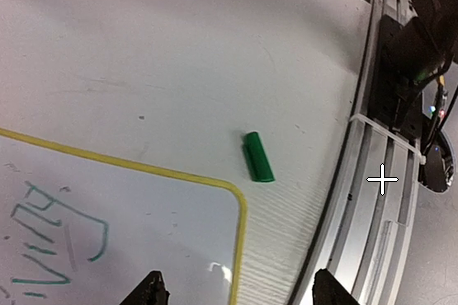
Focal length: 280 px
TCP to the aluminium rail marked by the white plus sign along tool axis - 13.7 cm
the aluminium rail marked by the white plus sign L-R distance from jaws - 12.8 cm right
